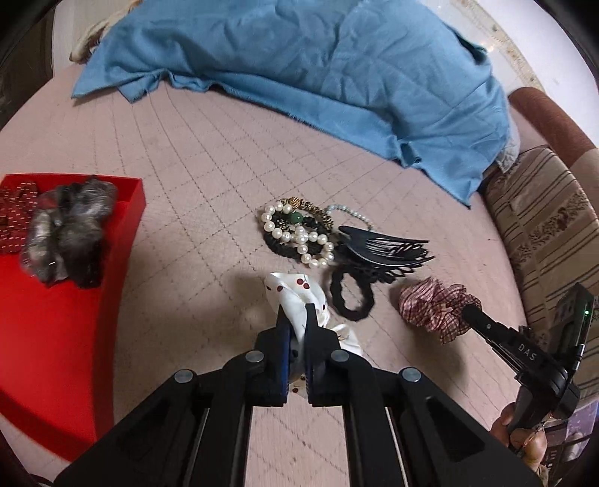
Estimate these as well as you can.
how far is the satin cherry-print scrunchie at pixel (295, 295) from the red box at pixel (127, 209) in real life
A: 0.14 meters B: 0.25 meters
A
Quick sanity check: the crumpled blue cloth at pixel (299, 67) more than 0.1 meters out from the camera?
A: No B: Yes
B
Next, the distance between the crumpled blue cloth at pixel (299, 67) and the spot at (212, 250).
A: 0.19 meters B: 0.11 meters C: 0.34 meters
C
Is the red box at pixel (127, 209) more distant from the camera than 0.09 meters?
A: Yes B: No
A
